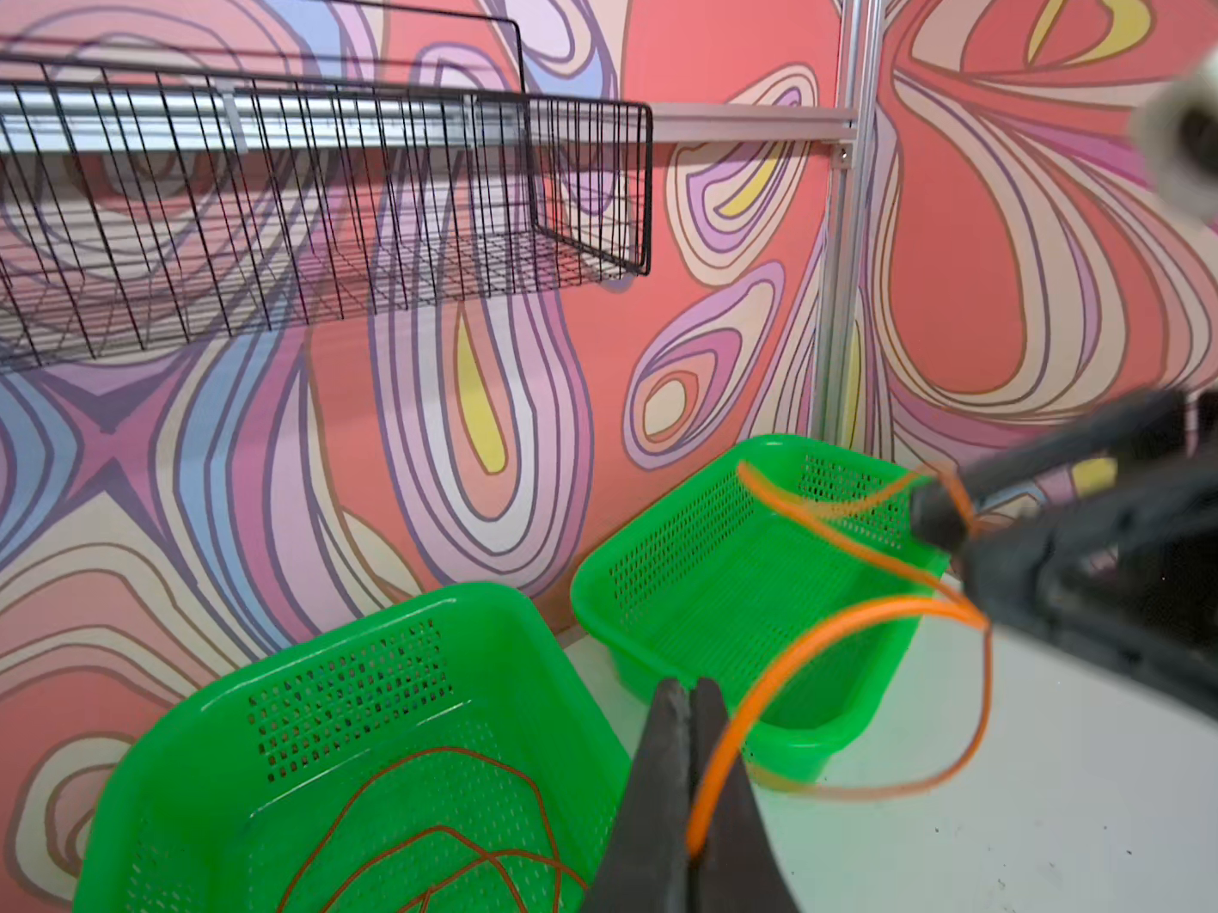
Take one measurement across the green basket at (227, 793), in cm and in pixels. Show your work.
Real span ~ 30.2 cm
Edge pixels: (110, 780), (606, 723)
Span in the image = sqrt((606 - 110)**2 + (780 - 723)**2) = 499 px
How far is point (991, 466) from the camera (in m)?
0.164
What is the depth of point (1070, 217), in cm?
53.6
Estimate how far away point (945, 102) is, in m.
0.600
